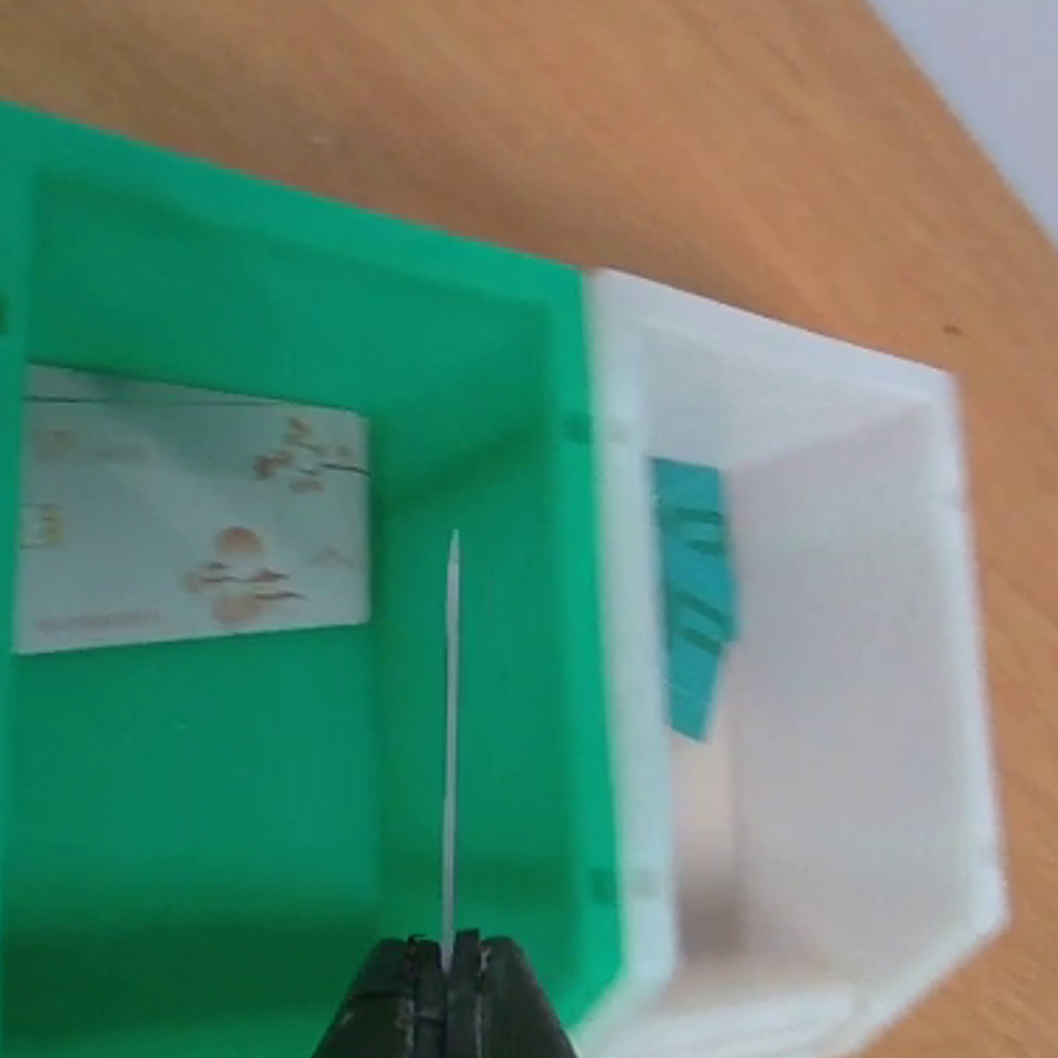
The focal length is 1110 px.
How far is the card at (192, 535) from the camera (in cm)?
26.0
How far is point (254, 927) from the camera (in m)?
0.246
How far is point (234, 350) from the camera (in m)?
0.238
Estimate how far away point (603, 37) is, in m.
0.357
